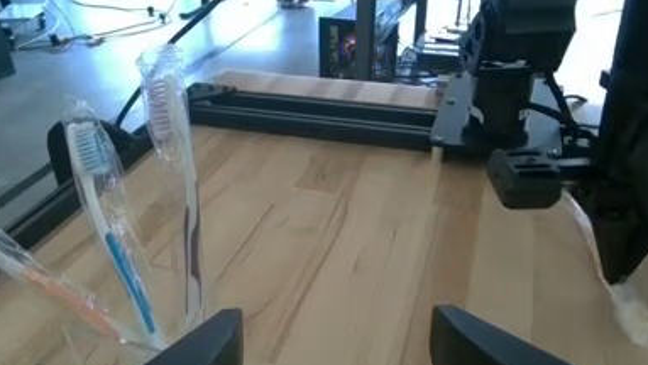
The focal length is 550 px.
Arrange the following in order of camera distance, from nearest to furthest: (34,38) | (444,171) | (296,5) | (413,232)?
(413,232), (444,171), (34,38), (296,5)

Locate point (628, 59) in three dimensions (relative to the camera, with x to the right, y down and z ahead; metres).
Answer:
(0.168, -0.067, 0.318)

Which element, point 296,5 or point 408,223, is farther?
point 296,5

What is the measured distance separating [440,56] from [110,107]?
1.72 metres

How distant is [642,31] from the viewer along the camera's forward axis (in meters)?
0.31

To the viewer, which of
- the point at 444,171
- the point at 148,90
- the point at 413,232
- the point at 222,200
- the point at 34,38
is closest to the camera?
the point at 148,90

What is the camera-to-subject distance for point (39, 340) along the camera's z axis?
36.2cm

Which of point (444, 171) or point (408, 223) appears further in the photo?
point (444, 171)

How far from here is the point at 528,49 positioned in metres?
0.52

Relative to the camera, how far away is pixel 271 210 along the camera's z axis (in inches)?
19.85

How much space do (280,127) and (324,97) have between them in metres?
0.10

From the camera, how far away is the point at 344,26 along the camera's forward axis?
239.5 cm

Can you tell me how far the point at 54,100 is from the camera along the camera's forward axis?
9.905ft

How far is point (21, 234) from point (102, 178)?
209 mm

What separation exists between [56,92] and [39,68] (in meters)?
0.50

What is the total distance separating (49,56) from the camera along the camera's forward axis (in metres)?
3.71

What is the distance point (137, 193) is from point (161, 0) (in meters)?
4.55

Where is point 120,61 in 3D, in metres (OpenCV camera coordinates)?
(-1.333, -0.790, 3.584)

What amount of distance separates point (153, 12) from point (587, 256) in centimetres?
446.7

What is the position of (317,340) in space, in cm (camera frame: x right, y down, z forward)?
(-0.5, 10.7, 36.4)

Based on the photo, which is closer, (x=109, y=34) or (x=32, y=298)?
(x=32, y=298)

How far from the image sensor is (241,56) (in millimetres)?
3389

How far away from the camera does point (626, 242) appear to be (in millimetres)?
364
